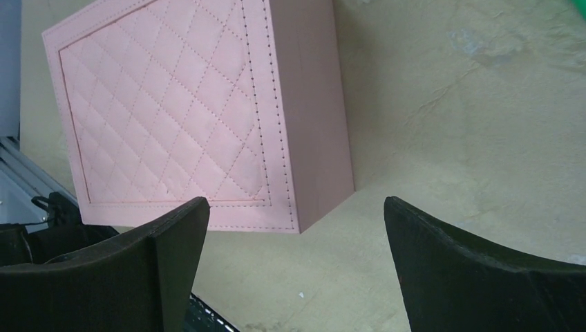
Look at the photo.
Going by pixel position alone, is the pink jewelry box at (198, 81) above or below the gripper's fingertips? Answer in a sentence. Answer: The pink jewelry box at (198, 81) appears above the gripper's fingertips in the photo.
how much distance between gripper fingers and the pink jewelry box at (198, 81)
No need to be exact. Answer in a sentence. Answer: Distance from the claw tips to the pink jewelry box is estimated at 10 centimetres.
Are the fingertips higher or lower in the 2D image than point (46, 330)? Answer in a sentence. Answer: The fingertips are higher in the 2D image.
